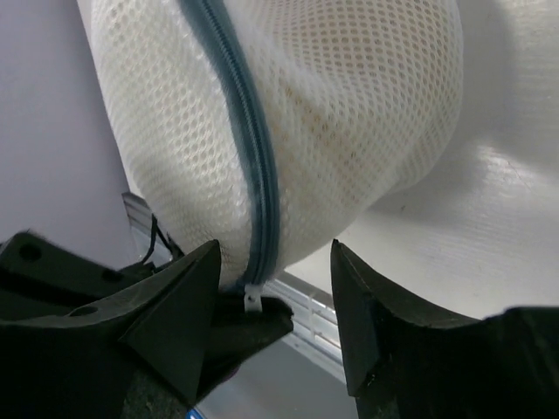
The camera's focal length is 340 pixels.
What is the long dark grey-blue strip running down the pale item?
It looks like a zipper.
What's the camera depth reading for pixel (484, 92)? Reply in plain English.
The image puts pixel (484, 92) at a depth of 18.2 centimetres.
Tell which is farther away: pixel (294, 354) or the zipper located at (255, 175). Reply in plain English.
Comparing pixel (294, 354) with the zipper located at (255, 175), the object at greater depth is pixel (294, 354).
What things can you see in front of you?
I can see a white mesh item with a dark grey-blue strip, black gripper fingers, another black device at the left, and a pale surface.
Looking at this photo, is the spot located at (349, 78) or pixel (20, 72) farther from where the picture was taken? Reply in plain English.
Measured from the camera, the farther of the spot located at (349, 78) and pixel (20, 72) is pixel (20, 72).
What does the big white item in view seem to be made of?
Mesh fabric.
